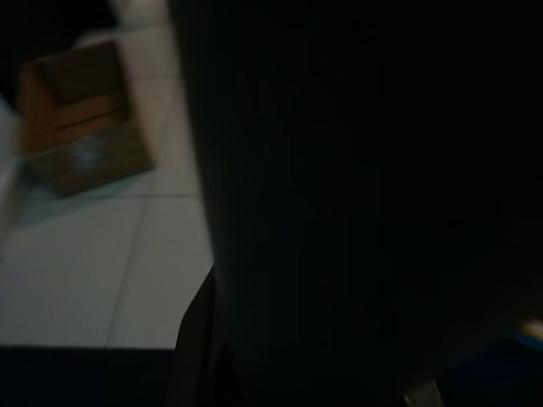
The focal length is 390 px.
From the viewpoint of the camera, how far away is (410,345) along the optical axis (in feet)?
0.23

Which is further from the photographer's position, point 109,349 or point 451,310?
point 109,349

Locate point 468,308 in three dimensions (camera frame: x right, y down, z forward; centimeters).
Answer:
(3.3, 1.7, 6.4)

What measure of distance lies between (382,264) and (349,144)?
0.065ft

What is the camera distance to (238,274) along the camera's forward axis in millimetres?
66

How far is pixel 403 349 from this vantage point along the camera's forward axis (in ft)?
0.23

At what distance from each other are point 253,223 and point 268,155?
11mm

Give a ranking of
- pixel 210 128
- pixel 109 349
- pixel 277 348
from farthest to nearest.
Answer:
pixel 109 349, pixel 277 348, pixel 210 128

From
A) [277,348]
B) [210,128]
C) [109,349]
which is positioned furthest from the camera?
[109,349]

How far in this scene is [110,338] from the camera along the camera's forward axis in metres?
0.81

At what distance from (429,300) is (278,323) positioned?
0.03 m

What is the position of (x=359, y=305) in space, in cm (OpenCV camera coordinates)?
(1.5, 1.7, 6.3)

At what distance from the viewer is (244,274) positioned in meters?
0.07

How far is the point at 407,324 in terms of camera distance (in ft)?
0.22

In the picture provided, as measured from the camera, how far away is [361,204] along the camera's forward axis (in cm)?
5.4

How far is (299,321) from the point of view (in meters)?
0.07

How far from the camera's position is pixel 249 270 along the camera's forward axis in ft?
0.21

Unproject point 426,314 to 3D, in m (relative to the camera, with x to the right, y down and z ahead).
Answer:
(0.026, 0.019, 0.064)

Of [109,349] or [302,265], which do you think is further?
[109,349]

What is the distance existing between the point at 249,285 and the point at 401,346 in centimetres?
3.0

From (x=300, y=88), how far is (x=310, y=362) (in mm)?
54

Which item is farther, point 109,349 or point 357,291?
point 109,349
